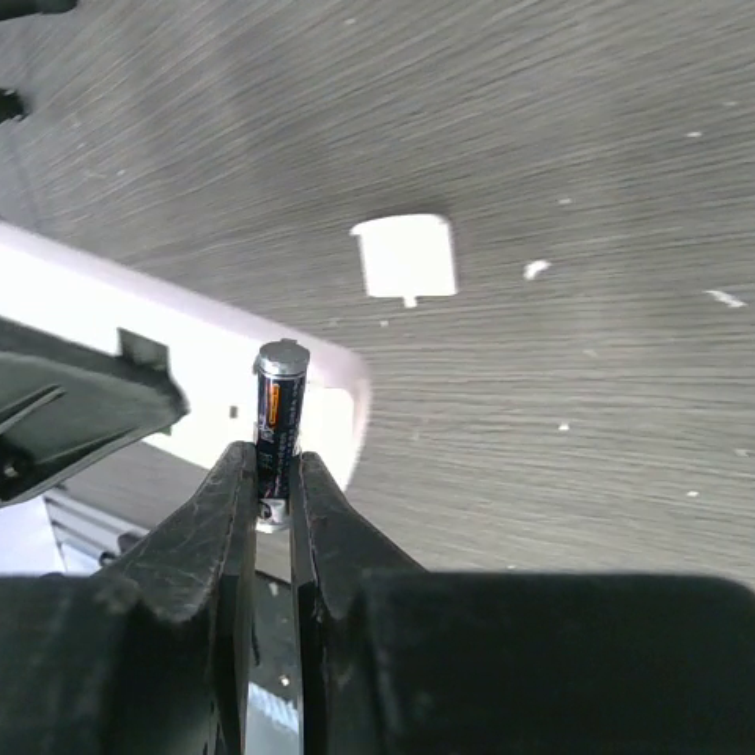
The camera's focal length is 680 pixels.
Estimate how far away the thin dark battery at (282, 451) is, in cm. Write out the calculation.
True size ≈ 3.9 cm
Edges: (282, 340), (282, 527)
Apparent size = 527 - 340 = 187 px
Distance = focal length · true size / apparent size = 680 · 3.9 / 187 = 14.2 cm
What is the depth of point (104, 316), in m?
0.182
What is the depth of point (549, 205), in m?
0.244
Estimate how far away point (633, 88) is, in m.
0.212
